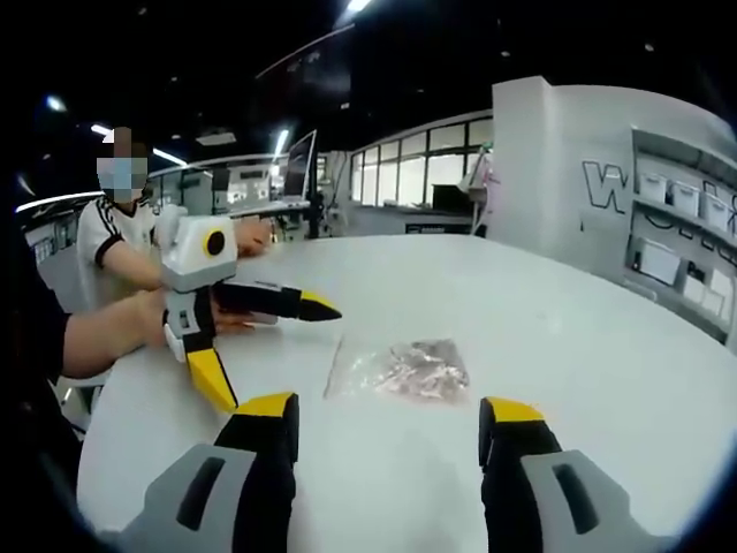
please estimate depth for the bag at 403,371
21.8 cm or so.
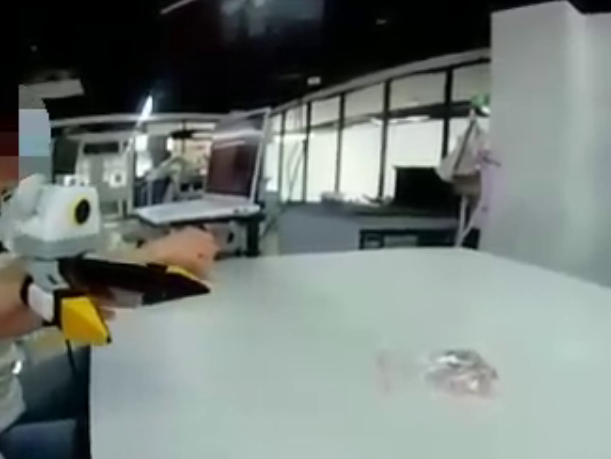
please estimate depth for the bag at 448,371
38.5 cm or so.
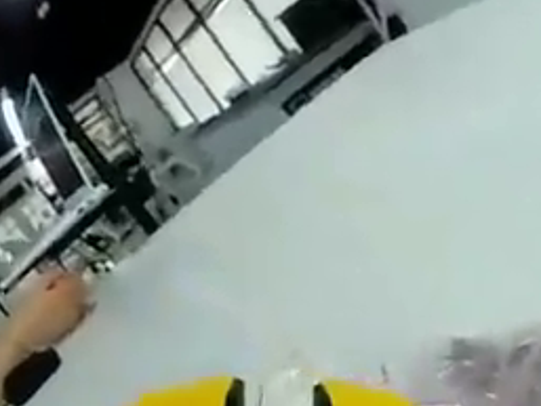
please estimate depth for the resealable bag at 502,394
14.1 cm or so.
